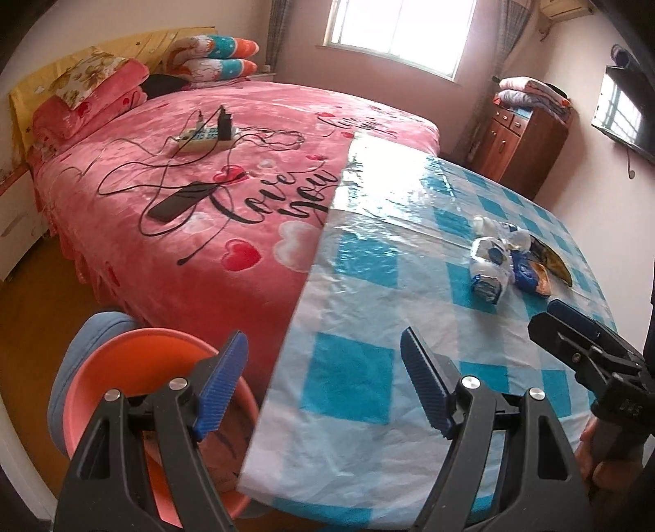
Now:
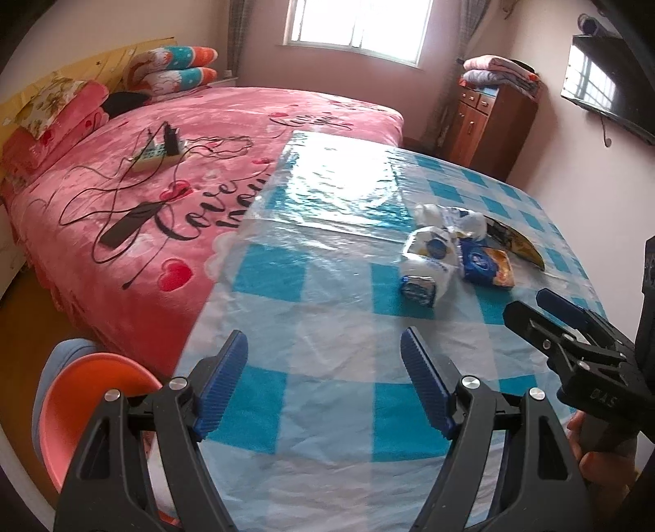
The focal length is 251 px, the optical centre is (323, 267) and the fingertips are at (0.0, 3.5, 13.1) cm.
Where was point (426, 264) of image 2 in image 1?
[492, 267]
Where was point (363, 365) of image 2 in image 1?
[450, 346]
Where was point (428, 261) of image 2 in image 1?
[493, 264]
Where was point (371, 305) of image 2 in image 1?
[451, 297]
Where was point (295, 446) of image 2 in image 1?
[405, 415]
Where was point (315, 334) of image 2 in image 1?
[412, 317]
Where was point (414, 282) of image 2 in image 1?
[485, 281]
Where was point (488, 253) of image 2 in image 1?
[531, 265]
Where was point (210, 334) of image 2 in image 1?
[318, 312]
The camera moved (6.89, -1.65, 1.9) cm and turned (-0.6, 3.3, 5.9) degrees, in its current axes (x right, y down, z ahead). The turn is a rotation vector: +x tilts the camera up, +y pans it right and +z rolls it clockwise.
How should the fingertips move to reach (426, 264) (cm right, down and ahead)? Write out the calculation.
Match in image 1: (492, 267)
Lens distortion: too large to triangulate
Depth by eye ~ 20.1 cm
Right of the camera ~ 8.7 cm
Down from the camera ~ -0.2 cm
From the fingertips = (right, down, depth) - fingertips = (8.7, -0.2, 20.1) - (0.0, 3.5, 13.1) = (8.7, -3.7, 7.0) cm
Between the fingers? no
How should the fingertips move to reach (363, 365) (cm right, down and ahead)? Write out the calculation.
Match in image 1: (450, 346)
Lens distortion: too large to triangulate
Depth by eye ~ 16.0 cm
Right of the camera ~ 2.7 cm
Down from the camera ~ 6.7 cm
From the fingertips = (right, down, depth) - fingertips = (2.7, 6.7, 16.0) - (0.0, 3.5, 13.1) = (2.7, 3.2, 2.9) cm
Between the fingers? no
